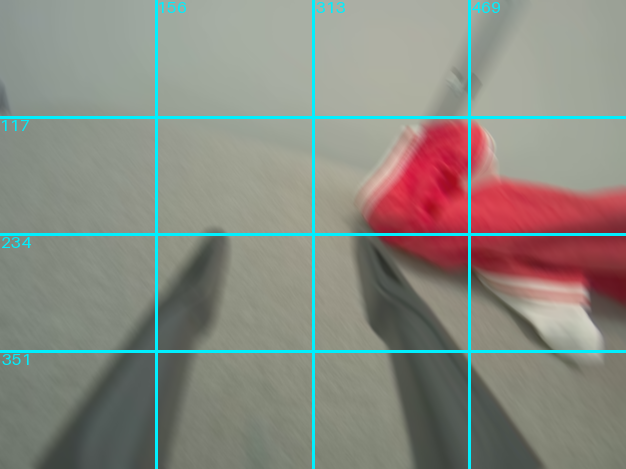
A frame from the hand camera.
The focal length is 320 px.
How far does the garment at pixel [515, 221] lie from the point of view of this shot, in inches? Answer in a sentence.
I'd estimate 10.4 inches.
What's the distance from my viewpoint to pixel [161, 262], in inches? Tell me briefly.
Somewhere near 8.4 inches.
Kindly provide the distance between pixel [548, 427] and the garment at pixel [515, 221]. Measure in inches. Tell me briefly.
Roughly 5.6 inches.
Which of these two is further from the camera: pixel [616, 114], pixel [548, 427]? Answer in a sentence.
Pixel [616, 114] is further.
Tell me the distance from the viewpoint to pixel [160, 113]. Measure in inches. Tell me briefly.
About 26.7 inches from the camera.
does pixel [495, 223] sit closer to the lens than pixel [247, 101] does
Yes.
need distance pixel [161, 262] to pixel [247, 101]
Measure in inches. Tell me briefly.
Looks like 21.9 inches.
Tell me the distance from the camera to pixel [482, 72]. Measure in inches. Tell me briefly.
Maybe 26.0 inches.
